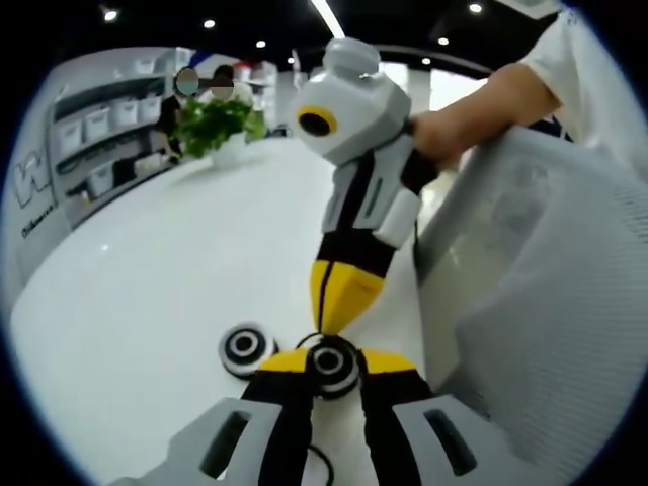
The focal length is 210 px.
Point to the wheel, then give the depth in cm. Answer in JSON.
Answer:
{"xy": [332, 368], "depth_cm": 12.2}

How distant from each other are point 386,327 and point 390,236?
93mm

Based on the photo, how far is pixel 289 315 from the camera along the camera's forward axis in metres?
0.181

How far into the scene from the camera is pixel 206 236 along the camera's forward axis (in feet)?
0.972

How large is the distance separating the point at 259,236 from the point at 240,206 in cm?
14.1

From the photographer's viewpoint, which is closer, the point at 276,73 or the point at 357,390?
the point at 357,390

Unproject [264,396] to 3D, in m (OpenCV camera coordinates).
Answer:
(-0.024, 0.053, 0.062)

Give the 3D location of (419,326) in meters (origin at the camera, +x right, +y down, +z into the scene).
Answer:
(0.077, 0.066, 0.167)

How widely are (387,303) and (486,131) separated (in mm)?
203

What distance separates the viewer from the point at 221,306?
186 mm

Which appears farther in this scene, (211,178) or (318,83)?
(211,178)

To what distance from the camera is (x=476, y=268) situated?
175 mm

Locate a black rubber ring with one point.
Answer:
[330,345]

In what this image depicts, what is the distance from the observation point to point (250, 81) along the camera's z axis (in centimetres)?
263.8

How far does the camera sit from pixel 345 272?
0.394 feet

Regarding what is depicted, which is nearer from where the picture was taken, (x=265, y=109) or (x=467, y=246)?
(x=467, y=246)

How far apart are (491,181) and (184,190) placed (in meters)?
0.704

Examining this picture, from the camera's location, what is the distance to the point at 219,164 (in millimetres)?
697

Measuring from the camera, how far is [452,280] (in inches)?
7.96
